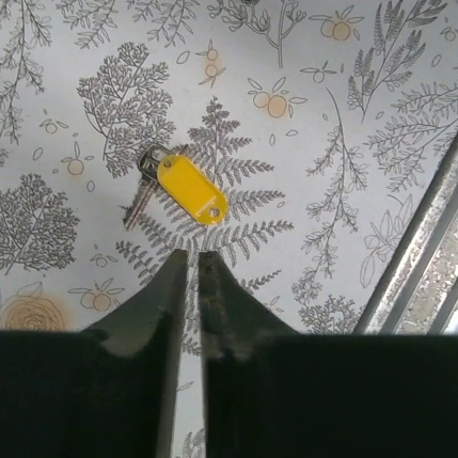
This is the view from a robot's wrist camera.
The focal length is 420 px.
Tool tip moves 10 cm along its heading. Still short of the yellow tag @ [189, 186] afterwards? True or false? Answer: false
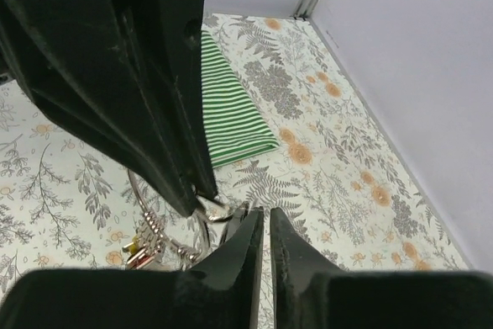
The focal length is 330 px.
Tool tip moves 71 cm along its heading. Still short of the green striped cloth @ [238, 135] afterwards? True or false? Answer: false
